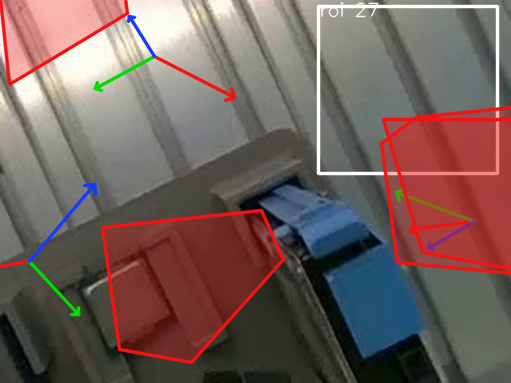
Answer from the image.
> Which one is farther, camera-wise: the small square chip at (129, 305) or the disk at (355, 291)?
the small square chip
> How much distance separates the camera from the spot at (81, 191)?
37.1 cm
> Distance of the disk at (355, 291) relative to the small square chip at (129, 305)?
16.3 cm
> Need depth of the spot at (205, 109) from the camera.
37.5 cm
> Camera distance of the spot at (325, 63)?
38.1 cm
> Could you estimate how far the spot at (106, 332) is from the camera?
35.7 cm
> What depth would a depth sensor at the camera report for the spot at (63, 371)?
36.7 cm
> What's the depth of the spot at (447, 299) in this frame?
39.5 cm
